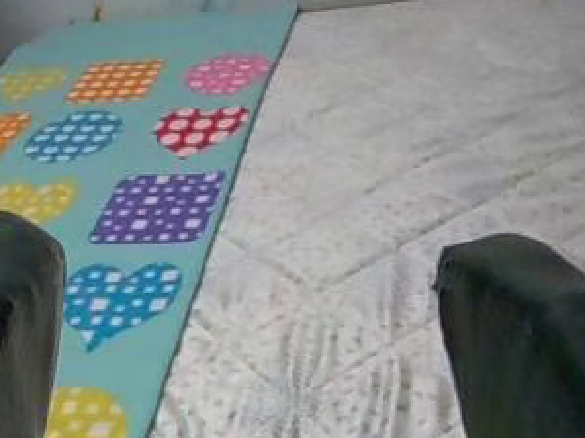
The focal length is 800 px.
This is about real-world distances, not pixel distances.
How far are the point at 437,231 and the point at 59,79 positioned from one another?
2.269 ft

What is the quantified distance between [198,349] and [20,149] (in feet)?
1.606

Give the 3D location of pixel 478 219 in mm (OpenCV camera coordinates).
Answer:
(176, 1, 800)

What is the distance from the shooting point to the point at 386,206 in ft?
2.750

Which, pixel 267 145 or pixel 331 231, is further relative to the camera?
pixel 267 145

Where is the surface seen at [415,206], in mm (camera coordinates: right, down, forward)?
(122, -12, 831)

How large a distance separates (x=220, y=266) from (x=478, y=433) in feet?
2.292

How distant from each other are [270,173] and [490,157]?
237 mm

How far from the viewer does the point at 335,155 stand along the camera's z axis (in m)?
0.938

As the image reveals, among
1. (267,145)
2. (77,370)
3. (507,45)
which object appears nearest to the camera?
(77,370)

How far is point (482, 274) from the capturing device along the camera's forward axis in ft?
0.310

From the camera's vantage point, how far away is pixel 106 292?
0.773 metres

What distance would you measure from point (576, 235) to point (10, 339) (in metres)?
0.745

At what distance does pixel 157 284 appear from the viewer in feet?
2.545

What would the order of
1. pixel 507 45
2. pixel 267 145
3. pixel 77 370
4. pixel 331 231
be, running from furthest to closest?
pixel 507 45, pixel 267 145, pixel 331 231, pixel 77 370

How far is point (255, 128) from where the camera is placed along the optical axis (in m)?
1.019

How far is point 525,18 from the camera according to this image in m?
1.189

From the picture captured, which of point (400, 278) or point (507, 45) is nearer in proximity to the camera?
point (400, 278)

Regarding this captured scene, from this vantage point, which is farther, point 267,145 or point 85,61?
point 85,61

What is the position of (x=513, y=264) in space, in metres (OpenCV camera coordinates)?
(0.024, 0.005, 0.093)

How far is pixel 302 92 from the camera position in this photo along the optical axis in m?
1.086

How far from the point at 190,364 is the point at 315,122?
43.0 centimetres

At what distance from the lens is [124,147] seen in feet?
3.307
